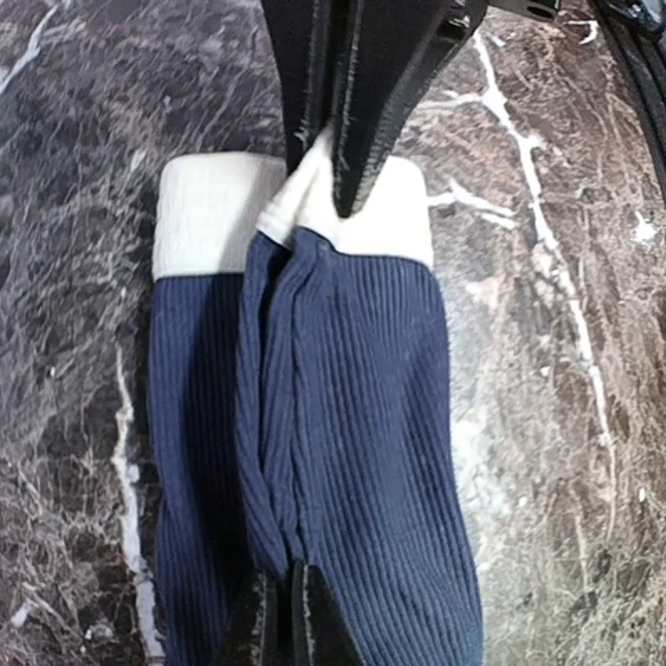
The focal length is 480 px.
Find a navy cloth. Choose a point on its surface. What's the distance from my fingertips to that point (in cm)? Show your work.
Where the fingertips would meet: pixel (285, 587), depth ≈ 9.2 cm
Navy cloth: pixel (300, 373), depth ≈ 11.0 cm
Ahead = object depth - fingertip depth = 11.0 - 9.2 = 1.8 cm
Right of the fingertips ≈ 0.4 cm
Down from the fingertips ≈ -4.5 cm
Straight-line distance = √(ahead² + right² + down²) = √(1.8² + 0.4² + (-4.5)²) = 4.9 cm
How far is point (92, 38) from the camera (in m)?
0.176
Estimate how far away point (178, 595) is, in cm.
11.2
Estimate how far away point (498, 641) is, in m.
0.123
